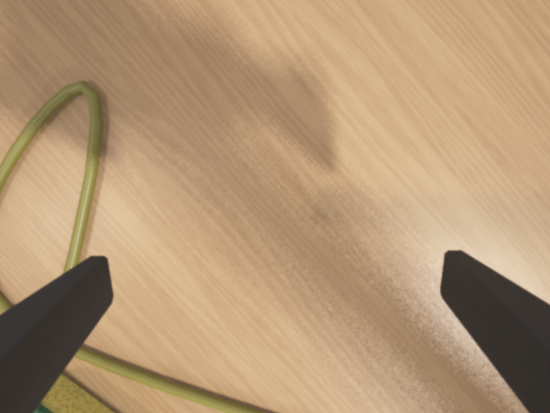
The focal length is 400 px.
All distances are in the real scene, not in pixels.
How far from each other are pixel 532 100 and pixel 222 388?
22.0 cm

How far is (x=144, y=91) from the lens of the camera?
21.3 cm

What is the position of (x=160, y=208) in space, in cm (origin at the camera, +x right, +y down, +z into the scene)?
(-6.2, 0.1, 21.9)

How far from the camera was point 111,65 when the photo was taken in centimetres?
21.3

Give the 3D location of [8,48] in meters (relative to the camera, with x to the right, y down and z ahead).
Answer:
(-0.143, -0.085, 0.218)

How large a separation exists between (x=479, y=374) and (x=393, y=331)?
5.0 centimetres

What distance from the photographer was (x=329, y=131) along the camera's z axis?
205 millimetres

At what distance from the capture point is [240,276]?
21.8cm

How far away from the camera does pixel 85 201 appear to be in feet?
0.710

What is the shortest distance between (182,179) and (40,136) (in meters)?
0.082

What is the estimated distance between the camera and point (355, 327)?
0.214 meters

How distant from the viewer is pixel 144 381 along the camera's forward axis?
224 mm

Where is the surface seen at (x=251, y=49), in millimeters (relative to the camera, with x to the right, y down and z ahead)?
(-12, -80, 205)

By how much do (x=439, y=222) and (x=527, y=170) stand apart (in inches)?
1.92

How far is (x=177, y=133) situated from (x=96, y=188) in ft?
0.180

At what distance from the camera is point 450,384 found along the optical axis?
212mm

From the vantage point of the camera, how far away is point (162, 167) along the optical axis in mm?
216

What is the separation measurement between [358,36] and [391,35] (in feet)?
0.052
